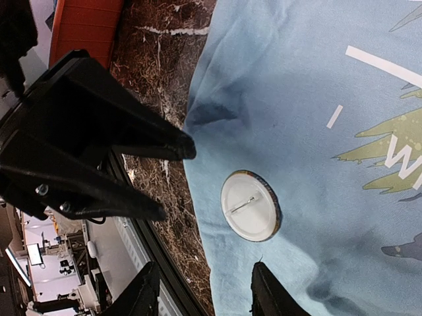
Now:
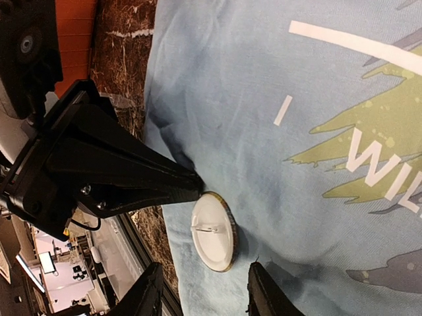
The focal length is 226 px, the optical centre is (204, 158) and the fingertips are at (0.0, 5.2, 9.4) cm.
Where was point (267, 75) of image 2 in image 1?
[322, 86]
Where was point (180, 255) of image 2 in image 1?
[214, 245]
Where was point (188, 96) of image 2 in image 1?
[244, 96]
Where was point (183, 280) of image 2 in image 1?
[216, 270]
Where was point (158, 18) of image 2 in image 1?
[217, 21]
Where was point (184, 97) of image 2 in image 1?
[239, 96]
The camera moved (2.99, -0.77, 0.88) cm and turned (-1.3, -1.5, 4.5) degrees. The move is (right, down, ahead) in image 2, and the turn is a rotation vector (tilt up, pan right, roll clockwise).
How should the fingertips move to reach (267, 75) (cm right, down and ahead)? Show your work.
Same point in image 1: (322, 86)
Lens distortion: too large to triangulate
Estimated depth ≈ 7.8 cm
Right of the camera ≈ 2.3 cm
Down from the camera ≈ -3.1 cm
Offset = (right, down, depth) - fingertips = (2.3, -3.1, 7.8) - (0.0, 5.2, 9.4) = (2.3, -8.3, -1.6) cm
Is that point where the fingertips would close? no
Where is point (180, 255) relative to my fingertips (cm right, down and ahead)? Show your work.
Same point in image 1: (214, 245)
Lens distortion: small
With the camera's turn undone = (214, 245) rotated by (1.3, 1.5, -4.5) degrees = (226, 238)
Shift in x = 226 - 180 = 46 px
Pixels from centre = 226 - 204 = 22 px
Depth = (focal length × move right - pixels from centre × move ahead) / shift = (226 × 2.99 - 22 × 0.88) / 46 = (675.74 - 19.36) / 46 = 656.38 / 46 = 14.3 cm
Right of the camera ≈ -1.6 cm
Down from the camera ≈ 6.5 cm
Offset = (right, down, depth) - fingertips = (-1.6, 6.5, 14.3) - (0.0, 5.2, 9.4) = (-1.6, 1.3, 4.9) cm
Is that point where the fingertips would close? no
